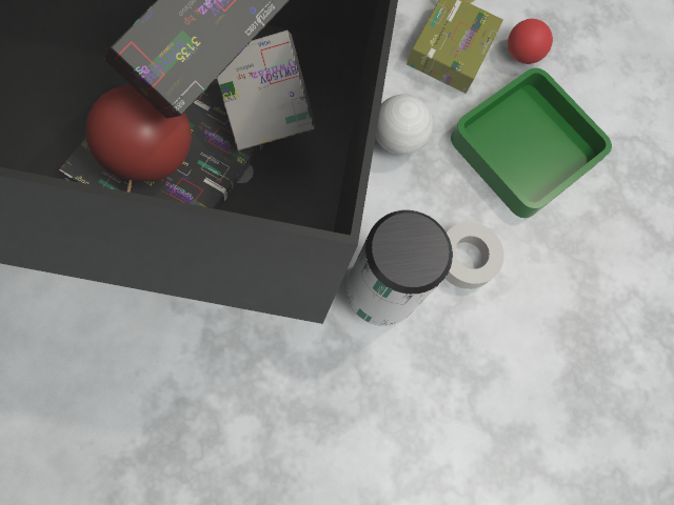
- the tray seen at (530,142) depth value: 66.8 centimetres
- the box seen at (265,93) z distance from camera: 57.0 centimetres
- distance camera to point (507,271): 62.5 centimetres
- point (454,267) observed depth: 60.0 centimetres
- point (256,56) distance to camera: 56.4 centimetres
